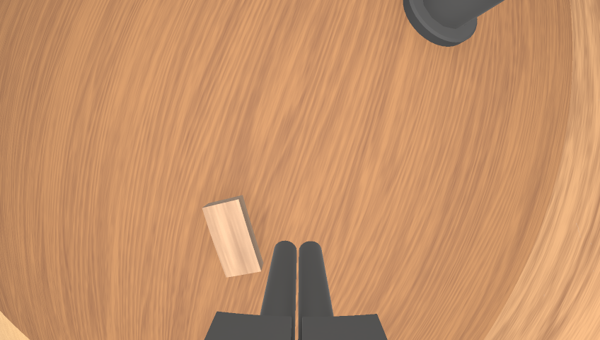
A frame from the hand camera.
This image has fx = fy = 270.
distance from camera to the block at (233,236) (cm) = 25.2
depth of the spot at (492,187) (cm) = 27.0
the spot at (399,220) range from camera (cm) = 27.2
